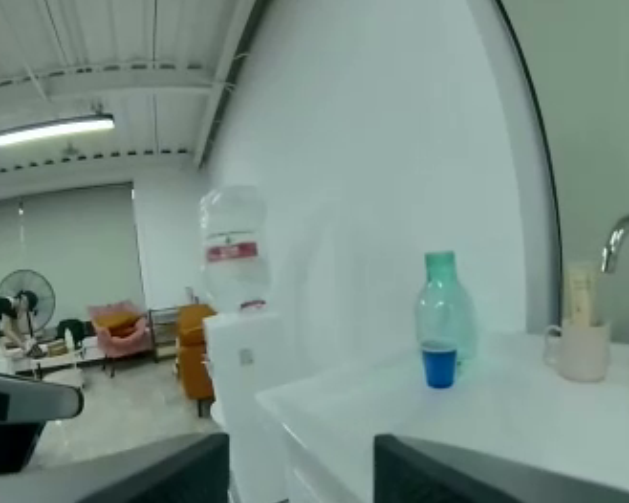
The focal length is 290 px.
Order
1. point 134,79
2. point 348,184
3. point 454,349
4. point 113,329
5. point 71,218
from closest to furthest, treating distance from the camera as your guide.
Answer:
1. point 454,349
2. point 348,184
3. point 134,79
4. point 113,329
5. point 71,218

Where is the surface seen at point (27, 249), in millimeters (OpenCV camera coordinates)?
(-4005, -170, 3005)

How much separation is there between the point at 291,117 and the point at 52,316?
4076 millimetres

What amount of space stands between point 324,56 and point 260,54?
0.960 meters

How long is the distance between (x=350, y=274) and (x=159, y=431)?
5.593 ft

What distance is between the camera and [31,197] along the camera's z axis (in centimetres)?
310.7

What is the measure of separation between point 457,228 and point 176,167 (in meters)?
4.185

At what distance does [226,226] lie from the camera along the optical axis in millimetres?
1040

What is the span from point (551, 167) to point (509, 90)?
20.6 cm

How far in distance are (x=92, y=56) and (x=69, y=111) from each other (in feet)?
3.019

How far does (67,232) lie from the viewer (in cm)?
330.6

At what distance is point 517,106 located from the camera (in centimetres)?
59.0

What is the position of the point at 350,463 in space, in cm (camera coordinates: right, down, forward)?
(4.4, 23.5, 27.0)

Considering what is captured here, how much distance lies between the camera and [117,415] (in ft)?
5.780

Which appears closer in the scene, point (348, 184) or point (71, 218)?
point (348, 184)

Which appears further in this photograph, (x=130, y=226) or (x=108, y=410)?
(x=130, y=226)

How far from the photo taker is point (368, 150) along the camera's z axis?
0.965 meters

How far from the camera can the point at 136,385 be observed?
2.411 metres

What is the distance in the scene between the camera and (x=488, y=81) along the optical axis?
56.6 cm

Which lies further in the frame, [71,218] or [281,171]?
[71,218]

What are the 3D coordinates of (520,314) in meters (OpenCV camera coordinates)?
(0.440, 0.121, 0.536)

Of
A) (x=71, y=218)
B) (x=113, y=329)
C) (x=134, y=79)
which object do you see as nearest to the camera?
(x=134, y=79)

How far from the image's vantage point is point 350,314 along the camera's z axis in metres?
1.113
